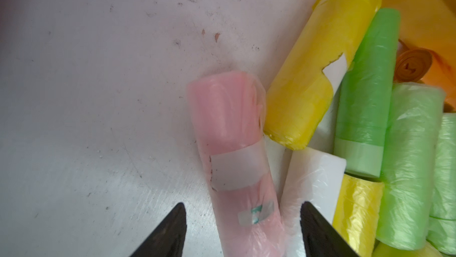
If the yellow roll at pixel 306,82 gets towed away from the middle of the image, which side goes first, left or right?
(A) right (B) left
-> A
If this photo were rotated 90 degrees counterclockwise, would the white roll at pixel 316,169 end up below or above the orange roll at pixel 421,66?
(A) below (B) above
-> A
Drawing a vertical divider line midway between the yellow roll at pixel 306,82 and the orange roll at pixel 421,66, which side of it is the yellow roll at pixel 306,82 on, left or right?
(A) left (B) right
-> A
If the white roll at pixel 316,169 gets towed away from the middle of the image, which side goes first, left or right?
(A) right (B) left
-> A
